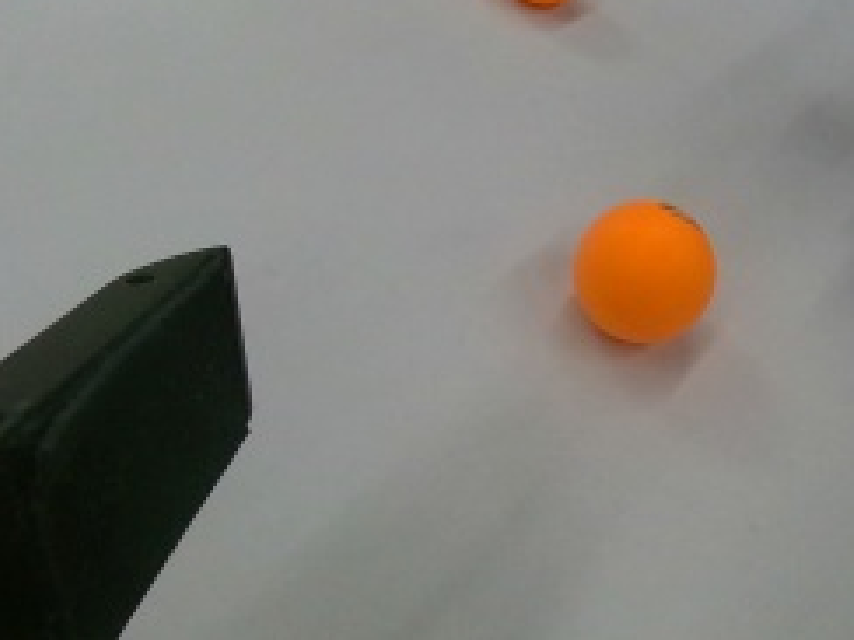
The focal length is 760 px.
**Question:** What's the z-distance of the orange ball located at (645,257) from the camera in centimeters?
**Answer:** approximately 20.0 centimeters

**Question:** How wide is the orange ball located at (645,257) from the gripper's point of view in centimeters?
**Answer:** approximately 3.9 centimeters

